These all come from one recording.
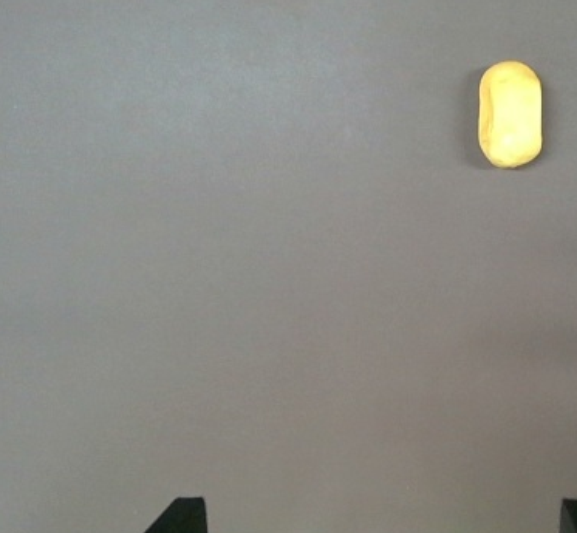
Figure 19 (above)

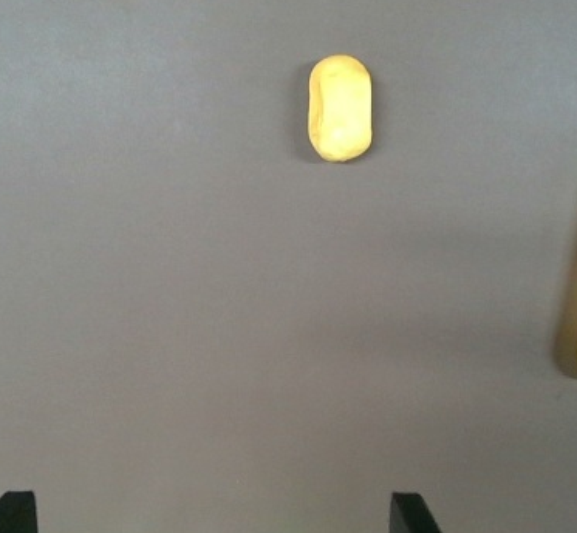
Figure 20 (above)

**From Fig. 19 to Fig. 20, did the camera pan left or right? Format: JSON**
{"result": "right"}

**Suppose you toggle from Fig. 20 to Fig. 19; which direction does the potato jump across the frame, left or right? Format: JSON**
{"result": "right"}

